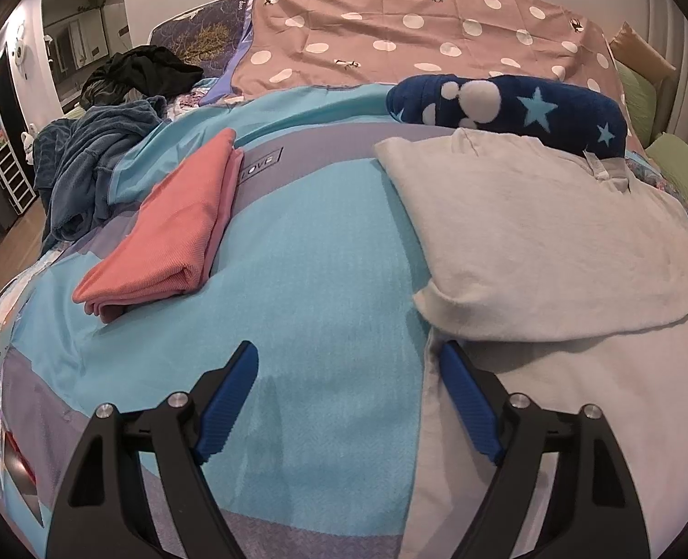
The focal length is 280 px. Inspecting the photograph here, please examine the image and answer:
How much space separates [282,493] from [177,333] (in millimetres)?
138

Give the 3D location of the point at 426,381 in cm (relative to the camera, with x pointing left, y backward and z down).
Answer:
(-3.4, -10.7, 4.2)

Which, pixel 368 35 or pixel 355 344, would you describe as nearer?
pixel 355 344

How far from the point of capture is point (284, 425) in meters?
0.108

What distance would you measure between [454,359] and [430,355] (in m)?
0.015

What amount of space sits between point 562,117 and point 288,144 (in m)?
0.346

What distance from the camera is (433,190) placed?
168 millimetres

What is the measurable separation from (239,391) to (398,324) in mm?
76

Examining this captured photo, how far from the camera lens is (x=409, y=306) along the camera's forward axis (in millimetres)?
133

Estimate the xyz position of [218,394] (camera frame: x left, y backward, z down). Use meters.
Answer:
(0.040, -0.079, 0.037)

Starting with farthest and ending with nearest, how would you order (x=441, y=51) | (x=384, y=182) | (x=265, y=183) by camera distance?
(x=441, y=51), (x=265, y=183), (x=384, y=182)

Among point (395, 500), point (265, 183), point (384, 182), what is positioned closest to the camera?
point (395, 500)

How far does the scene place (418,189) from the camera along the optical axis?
0.167 meters

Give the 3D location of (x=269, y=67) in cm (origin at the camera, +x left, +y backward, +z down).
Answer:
(22.2, -63.5, -61.9)

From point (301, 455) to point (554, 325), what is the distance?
0.424 ft

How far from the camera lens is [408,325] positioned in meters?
0.127

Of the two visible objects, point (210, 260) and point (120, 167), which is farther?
point (120, 167)

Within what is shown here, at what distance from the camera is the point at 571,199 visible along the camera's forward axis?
17.2cm

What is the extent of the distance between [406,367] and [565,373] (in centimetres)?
7.7

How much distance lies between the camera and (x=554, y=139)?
9.43 inches

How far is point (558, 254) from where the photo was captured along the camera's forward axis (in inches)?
5.35

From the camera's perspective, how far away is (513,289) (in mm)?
123

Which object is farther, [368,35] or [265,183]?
[368,35]
